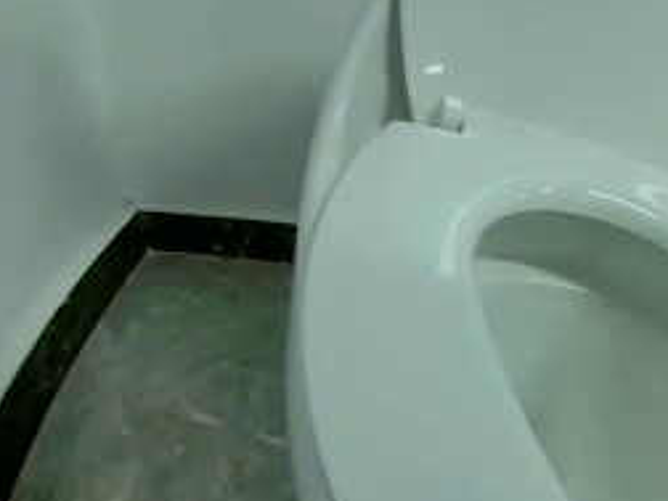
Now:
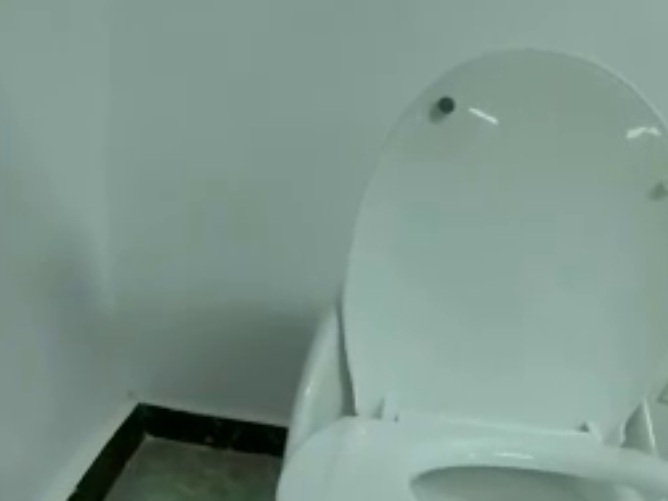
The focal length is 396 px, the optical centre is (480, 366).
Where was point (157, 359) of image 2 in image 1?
[157, 159]
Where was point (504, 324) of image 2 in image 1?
[600, 23]
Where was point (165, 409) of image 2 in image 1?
[168, 214]
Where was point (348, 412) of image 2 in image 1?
[398, 112]
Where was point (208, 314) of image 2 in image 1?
[214, 93]
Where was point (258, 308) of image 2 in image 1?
[273, 81]
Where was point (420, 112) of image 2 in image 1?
out of view
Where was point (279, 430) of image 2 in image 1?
[297, 232]
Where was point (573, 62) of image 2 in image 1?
out of view
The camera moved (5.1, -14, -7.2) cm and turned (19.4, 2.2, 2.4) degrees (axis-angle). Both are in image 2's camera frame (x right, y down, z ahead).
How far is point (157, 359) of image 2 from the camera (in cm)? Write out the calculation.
Match in image 1: (157, 159)
Lens distortion: too large to triangulate
Estimated depth ≈ 70.5 cm
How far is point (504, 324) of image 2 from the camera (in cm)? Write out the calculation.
Match in image 1: (600, 23)
Lens distortion: too large to triangulate
Estimated depth ≈ 41.6 cm
